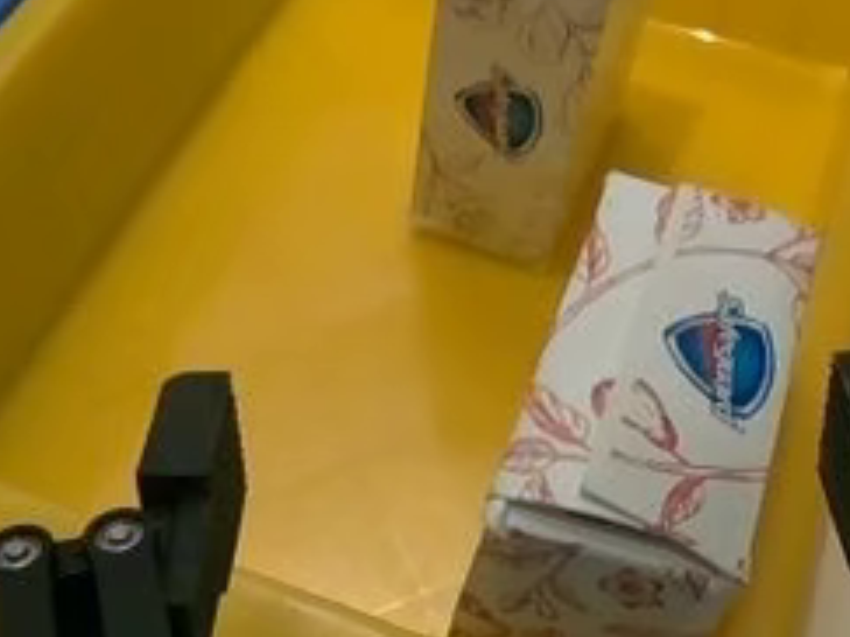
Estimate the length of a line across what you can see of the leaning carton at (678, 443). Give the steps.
Real span ≈ 3.3 cm
Endpoints: (529, 396), (772, 474)
Span in the image = √((772 − 529)² + (474 − 396)²) = 255 px
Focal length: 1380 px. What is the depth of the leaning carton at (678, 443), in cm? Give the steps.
Distance from the camera = focal length × real span / span in the image = 1380 × 3.3 / 255 = 17.9 cm
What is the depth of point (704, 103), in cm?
36.4
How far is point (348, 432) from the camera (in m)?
0.300
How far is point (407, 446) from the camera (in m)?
0.299
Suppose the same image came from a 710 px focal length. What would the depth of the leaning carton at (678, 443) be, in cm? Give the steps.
Distance from the camera = focal length × real span / span in the image = 710 × 3.3 / 255 = 9.2 cm
